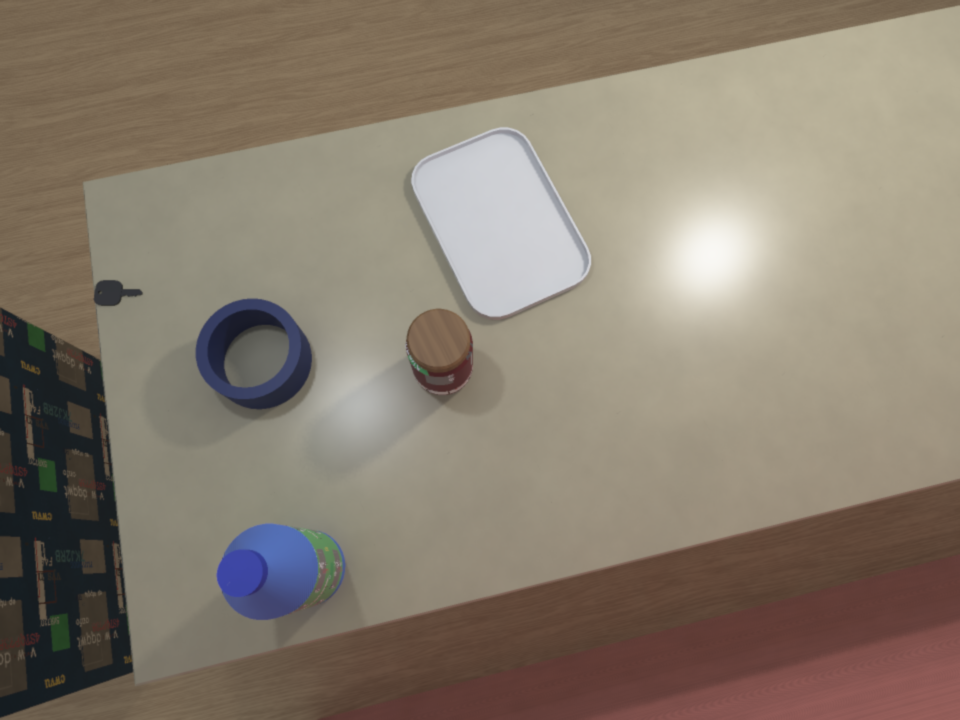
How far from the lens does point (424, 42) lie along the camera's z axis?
1.615 m

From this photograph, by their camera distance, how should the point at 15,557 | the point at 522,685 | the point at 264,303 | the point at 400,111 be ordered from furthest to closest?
the point at 400,111
the point at 522,685
the point at 15,557
the point at 264,303

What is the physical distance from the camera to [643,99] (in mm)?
803

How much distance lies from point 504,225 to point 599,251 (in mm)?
103

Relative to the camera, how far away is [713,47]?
1.618m

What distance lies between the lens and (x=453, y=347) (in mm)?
622

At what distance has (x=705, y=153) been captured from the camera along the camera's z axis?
786 millimetres

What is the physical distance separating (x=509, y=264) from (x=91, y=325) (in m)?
1.058

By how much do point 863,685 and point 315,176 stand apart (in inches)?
29.64

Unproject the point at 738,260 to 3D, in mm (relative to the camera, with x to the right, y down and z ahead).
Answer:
(270, -104, 753)

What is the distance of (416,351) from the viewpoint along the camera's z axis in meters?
0.621

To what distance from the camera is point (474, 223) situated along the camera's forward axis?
29.87 inches

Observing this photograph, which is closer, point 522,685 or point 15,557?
point 15,557

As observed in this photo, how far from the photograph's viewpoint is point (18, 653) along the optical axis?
88.9 centimetres

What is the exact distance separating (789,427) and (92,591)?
1.007 meters

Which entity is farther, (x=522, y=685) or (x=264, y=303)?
(x=522, y=685)

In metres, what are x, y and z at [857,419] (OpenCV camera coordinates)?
(0.371, 0.059, 0.710)
